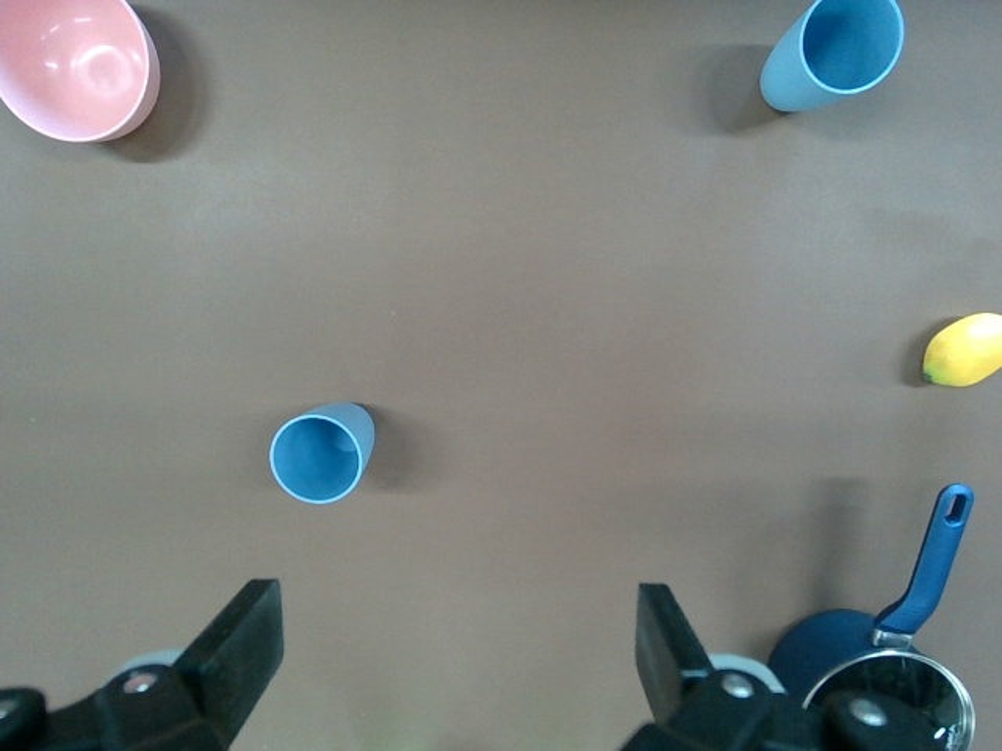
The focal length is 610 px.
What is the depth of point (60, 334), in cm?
59.9
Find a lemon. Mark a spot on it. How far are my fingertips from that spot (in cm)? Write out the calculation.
Where the fingertips would meet: at (465, 598), depth ≈ 16.4 cm
Lemon: at (965, 351), depth ≈ 55.9 cm
Ahead = object depth − fingertip depth = 55.9 − 16.4 = 39.5 cm
Right of the fingertips ≈ 44.0 cm
Down from the fingertips ≈ -8.5 cm
Total distance = √(ahead² + right² + down²) = √(39.5² + 44.0² + (-8.5)²) = 59.7 cm
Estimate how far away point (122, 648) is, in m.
0.662
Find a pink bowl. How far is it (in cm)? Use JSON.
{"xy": [79, 58], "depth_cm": 54.0}
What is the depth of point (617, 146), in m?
0.567
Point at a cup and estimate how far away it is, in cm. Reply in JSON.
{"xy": [843, 46], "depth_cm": 50.8}
